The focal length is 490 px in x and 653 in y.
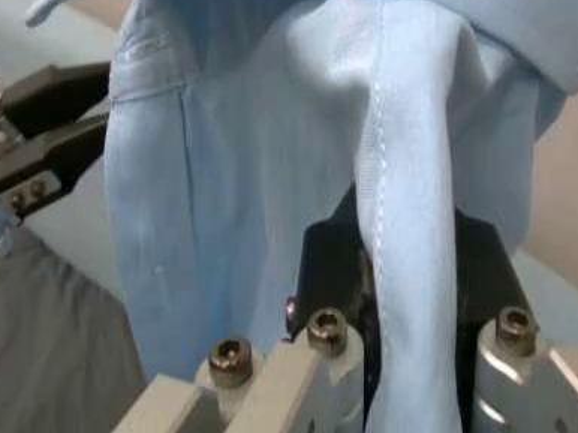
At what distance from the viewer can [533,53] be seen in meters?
0.12

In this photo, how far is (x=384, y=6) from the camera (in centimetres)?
11.6

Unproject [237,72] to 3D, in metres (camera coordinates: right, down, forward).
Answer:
(-0.017, -0.036, 0.167)

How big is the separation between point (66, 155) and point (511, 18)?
0.772ft

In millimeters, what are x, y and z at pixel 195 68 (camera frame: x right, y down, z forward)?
(-31, -38, 172)

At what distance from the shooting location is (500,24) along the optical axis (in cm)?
11.8

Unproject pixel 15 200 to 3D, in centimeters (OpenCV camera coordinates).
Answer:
(-14.2, -0.7, 27.4)

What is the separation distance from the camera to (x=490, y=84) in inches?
4.74

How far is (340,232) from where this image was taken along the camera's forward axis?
0.392 feet

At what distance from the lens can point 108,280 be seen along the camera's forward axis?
1.05 meters

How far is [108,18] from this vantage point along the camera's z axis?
91.7 cm

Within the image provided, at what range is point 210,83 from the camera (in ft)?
0.57

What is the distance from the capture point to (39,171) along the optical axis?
0.901 feet
